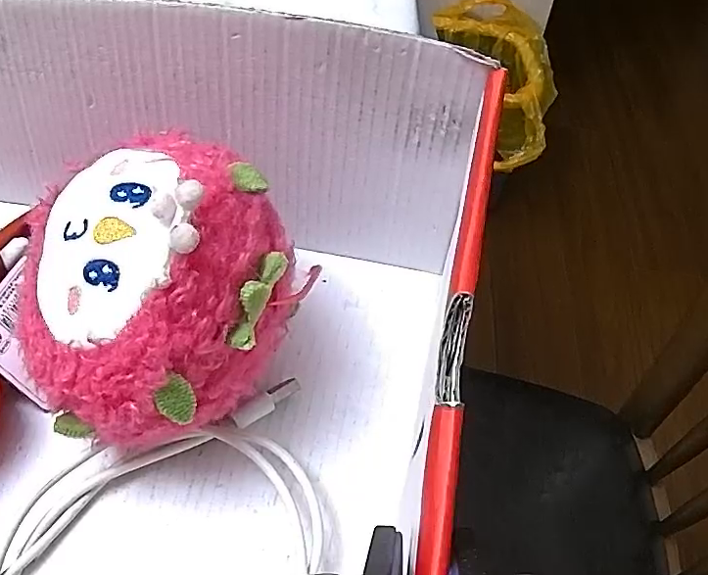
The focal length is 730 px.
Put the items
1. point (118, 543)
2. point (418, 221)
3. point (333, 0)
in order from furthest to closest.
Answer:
point (333, 0)
point (418, 221)
point (118, 543)

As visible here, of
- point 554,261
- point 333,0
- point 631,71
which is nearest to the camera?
point 333,0

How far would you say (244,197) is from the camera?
0.210 m

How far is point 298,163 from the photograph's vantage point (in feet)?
0.859

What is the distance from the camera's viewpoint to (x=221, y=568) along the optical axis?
220mm

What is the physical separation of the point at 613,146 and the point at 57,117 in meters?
1.473

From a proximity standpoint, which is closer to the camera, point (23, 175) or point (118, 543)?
point (118, 543)

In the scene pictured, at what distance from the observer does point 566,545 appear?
1.853 feet

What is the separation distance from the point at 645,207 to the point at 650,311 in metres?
0.278

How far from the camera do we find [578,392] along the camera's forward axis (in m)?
1.149

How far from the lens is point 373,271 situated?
293 mm

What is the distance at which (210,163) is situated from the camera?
0.212 meters

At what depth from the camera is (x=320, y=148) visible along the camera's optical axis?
0.254 m

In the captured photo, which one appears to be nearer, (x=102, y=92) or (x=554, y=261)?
(x=102, y=92)

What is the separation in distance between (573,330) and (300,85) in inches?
42.27

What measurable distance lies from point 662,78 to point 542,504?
4.961ft

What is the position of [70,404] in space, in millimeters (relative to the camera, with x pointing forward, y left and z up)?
(191, 79, -31)

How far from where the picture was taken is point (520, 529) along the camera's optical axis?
1.878ft

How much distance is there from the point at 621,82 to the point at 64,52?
1.707m

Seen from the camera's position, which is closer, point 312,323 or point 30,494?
point 30,494

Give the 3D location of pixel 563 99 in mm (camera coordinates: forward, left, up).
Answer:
(1627, -479, 449)

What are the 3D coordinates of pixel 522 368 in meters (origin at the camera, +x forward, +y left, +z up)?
(1.171, -0.275, -0.132)

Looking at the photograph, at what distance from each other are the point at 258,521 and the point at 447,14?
1.176 meters
